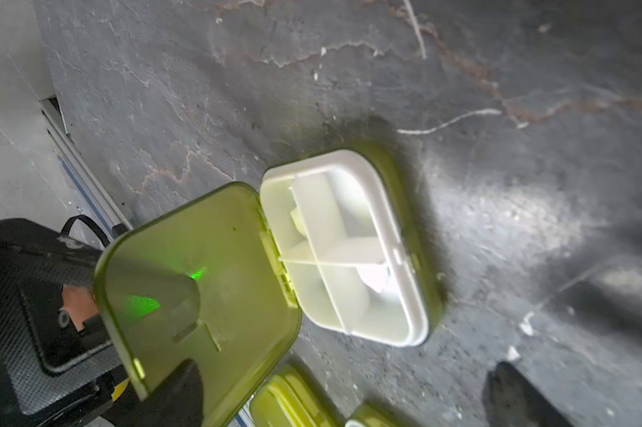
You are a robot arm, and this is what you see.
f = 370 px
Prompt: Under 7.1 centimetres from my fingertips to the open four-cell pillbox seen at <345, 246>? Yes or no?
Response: Yes.

